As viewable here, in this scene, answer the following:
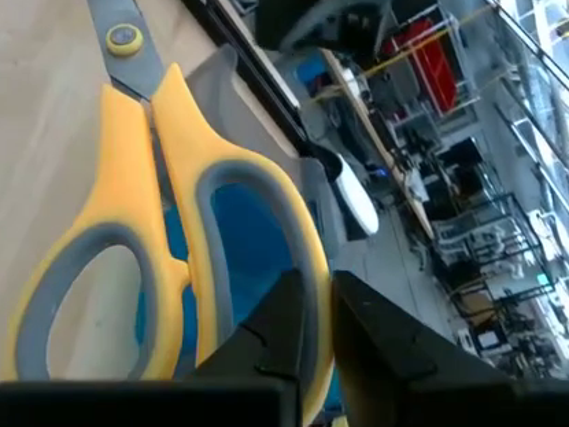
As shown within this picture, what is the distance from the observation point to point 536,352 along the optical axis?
15.438 feet

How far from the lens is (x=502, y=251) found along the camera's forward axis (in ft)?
15.488

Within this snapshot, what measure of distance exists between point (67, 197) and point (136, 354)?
0.107 meters

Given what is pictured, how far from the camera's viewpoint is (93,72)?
13.51 inches

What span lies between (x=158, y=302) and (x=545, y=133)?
5148 mm

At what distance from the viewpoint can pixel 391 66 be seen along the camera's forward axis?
121.62 inches

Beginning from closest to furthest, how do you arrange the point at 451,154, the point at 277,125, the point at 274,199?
1. the point at 274,199
2. the point at 277,125
3. the point at 451,154

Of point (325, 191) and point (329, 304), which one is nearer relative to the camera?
point (329, 304)

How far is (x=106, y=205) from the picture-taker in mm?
111

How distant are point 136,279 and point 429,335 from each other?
0.258 metres

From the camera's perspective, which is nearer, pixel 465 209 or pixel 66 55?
pixel 66 55

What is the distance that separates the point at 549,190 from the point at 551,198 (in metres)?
0.089

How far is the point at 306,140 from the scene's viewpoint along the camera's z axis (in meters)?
0.742

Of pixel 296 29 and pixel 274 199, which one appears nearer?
pixel 274 199

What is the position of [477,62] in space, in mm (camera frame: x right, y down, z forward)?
(1939, -1515, 4487)

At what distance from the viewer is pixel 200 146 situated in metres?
0.118

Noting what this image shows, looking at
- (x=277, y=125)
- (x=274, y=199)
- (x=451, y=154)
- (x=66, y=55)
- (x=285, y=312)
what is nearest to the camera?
(x=285, y=312)

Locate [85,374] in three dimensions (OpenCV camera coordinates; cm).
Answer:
(-10.7, 8.6, 23.4)

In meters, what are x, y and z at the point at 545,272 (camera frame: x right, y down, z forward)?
(2.691, 0.610, 4.635)

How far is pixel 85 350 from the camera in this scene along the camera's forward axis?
9.42 inches

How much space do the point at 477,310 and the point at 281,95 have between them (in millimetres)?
4772

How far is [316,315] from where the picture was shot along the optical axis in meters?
0.096
